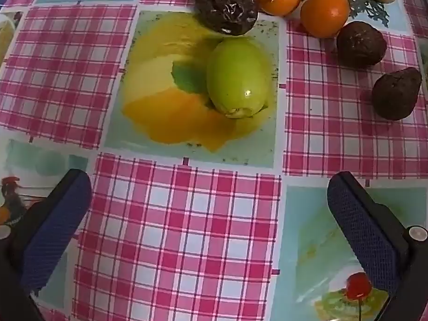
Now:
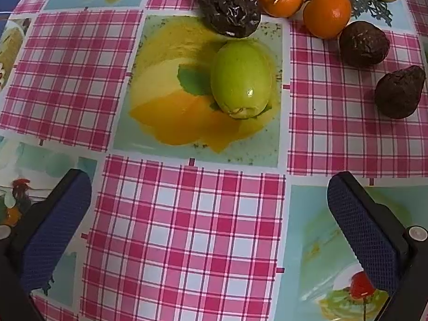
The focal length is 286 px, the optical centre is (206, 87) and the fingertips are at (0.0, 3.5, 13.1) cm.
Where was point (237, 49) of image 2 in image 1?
[233, 46]
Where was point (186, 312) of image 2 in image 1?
[180, 314]
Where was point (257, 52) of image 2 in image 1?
[253, 51]
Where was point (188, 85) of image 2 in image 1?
[182, 82]
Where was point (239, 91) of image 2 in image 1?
[235, 90]
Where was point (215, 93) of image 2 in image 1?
[211, 92]
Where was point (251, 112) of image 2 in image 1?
[247, 112]
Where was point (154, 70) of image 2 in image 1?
[147, 66]
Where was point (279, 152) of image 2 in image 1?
[275, 152]
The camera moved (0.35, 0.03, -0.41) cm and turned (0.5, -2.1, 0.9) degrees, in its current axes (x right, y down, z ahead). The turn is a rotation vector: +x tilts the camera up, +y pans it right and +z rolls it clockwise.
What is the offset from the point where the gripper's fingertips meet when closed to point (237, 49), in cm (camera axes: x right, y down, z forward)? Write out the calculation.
Same point in image 1: (233, 46)
Lens distortion: small
Corrected for the turn = (233, 46) rotated by (-0.5, 2.1, -0.9) degrees = (243, 48)
Disparity in x = 243 - 237 = 6 px, too small to triangulate
Estimated depth ≈ 17.8 cm
Right of the camera = (x - centre x) * depth / focal length = (237 - 206) * 17.8 / 286 = 1.9 cm
Down from the camera = (y - centre y) * depth / focal length = (49 - 87) * 17.8 / 286 = -2.4 cm
Offset = (right, down, depth) - fingertips = (1.9, -2.4, 17.8) - (0.0, 3.5, 13.1) = (1.9, -5.9, 4.7) cm
Would closing now pinch that exact spot? no
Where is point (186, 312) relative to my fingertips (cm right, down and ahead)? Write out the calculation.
Same point in image 1: (180, 314)
Lens distortion: too large to triangulate
Estimated depth ≈ 13.6 cm
Right of the camera ≈ -1.3 cm
Down from the camera ≈ 13.9 cm
Offset = (right, down, depth) - fingertips = (-1.3, 13.9, 13.6) - (0.0, 3.5, 13.1) = (-1.3, 10.4, 0.5) cm
Would closing now pinch that exact spot? no
